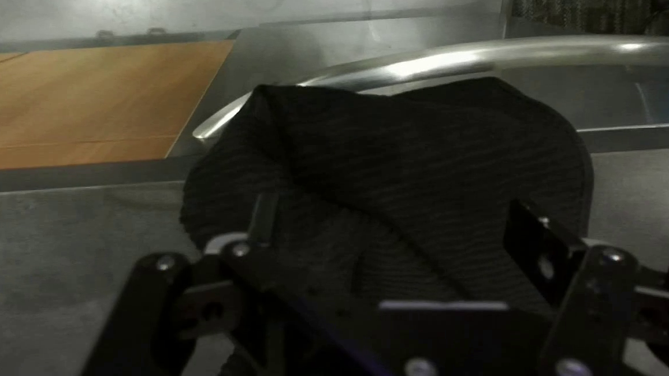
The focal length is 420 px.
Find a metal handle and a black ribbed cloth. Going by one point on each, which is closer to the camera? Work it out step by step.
Metal handle: pixel (572, 50), depth ≈ 33.7 cm
Black ribbed cloth: pixel (397, 171), depth ≈ 27.0 cm
Comparison: 27.0 < 33.7
Answer: black ribbed cloth
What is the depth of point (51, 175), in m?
0.273
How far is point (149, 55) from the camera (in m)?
0.825
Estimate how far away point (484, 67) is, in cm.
32.9
